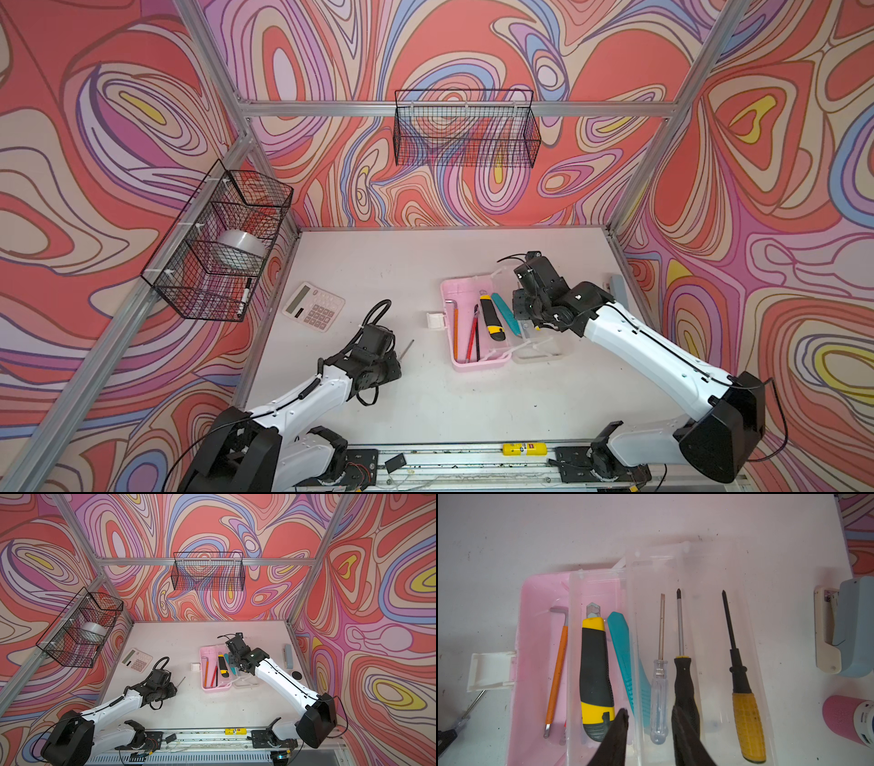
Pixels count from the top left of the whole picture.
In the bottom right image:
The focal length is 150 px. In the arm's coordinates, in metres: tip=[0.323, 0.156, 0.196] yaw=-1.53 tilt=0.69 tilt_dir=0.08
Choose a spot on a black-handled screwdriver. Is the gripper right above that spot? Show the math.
Black-handled screwdriver: pixel (683, 678)
Spot straight below the gripper: (647, 695)
Offset right in the image ≈ 0.036 m
Offset up in the image ≈ 0.017 m
Image right, in the arm's axes = (cos(yaw), sin(yaw)) = (cos(-1.53), sin(-1.53)) = (0.041, -0.999)
Image up, in the arm's axes = (-sin(yaw), cos(yaw)) = (0.999, 0.041)
Move = offset right · image right + offset up · image up = 0.036 · (0.041, -0.999) + 0.017 · (0.999, 0.041) = (0.018, -0.035) m
Goal = tip + move = (0.323, 0.156) + (0.018, -0.035) = (0.341, 0.121) m
Distance to move = √(0.018² + (-0.035)²) = 0.039 m
Lined up (within 0.02 m)? 0.039 ≥ 0.02, so no
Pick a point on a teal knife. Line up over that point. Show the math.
Teal knife: pixel (620, 644)
Spot straight below the gripper: (647, 695)
Offset right in the image ≈ -0.036 m
Offset up in the image ≈ 0.055 m
Image right, in the arm's axes = (cos(yaw), sin(yaw)) = (cos(-1.53), sin(-1.53)) = (0.041, -0.999)
Image up, in the arm's axes = (-sin(yaw), cos(yaw)) = (0.999, 0.041)
Move = offset right · image right + offset up · image up = -0.036 · (0.041, -0.999) + 0.055 · (0.999, 0.041) = (0.053, 0.038) m
Goal = tip + move = (0.323, 0.156) + (0.053, 0.038) = (0.376, 0.194) m
Distance to move = √(0.053² + 0.038²) = 0.065 m
Lined up before the move (within 0.02 m)? 0.065 ≥ 0.02, so no
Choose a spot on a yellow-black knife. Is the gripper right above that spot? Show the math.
Yellow-black knife: pixel (596, 673)
Spot straight below the gripper: (647, 695)
Offset right in the image ≈ -0.064 m
Offset up in the image ≈ 0.021 m
Image right, in the arm's axes = (cos(yaw), sin(yaw)) = (cos(-1.53), sin(-1.53)) = (0.041, -0.999)
Image up, in the arm's axes = (-sin(yaw), cos(yaw)) = (0.999, 0.041)
Move = offset right · image right + offset up · image up = -0.064 · (0.041, -0.999) + 0.021 · (0.999, 0.041) = (0.018, 0.065) m
Goal = tip + move = (0.323, 0.156) + (0.018, 0.065) = (0.341, 0.221) m
Distance to move = √(0.018² + 0.065²) = 0.067 m
Lined up (within 0.02 m)? 0.067 ≥ 0.02, so no
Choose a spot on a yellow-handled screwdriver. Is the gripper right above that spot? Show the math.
Yellow-handled screwdriver: pixel (747, 720)
Spot straight below the gripper: (647, 695)
Offset right in the image ≈ 0.094 m
Offset up in the image ≈ -0.019 m
Image right, in the arm's axes = (cos(yaw), sin(yaw)) = (cos(-1.53), sin(-1.53)) = (0.041, -0.999)
Image up, in the arm's axes = (-sin(yaw), cos(yaw)) = (0.999, 0.041)
Move = offset right · image right + offset up · image up = 0.094 · (0.041, -0.999) + (-0.019) · (0.999, 0.041) = (-0.015, -0.095) m
Goal = tip + move = (0.323, 0.156) + (-0.015, -0.095) = (0.308, 0.061) m
Distance to move = √((-0.015)² + (-0.095)²) = 0.096 m
Lined up (within 0.02 m)? 0.096 ≥ 0.02, so no
